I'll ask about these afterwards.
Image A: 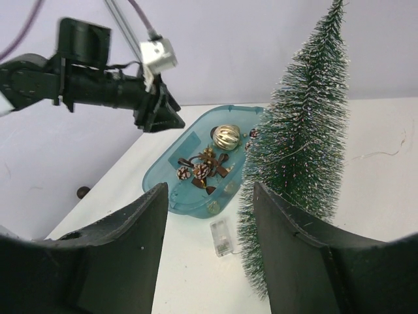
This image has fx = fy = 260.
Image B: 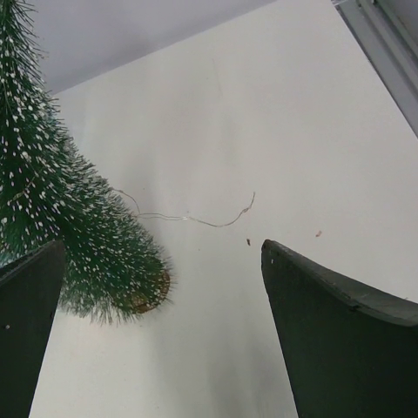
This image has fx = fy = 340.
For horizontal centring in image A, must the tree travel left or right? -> Left.
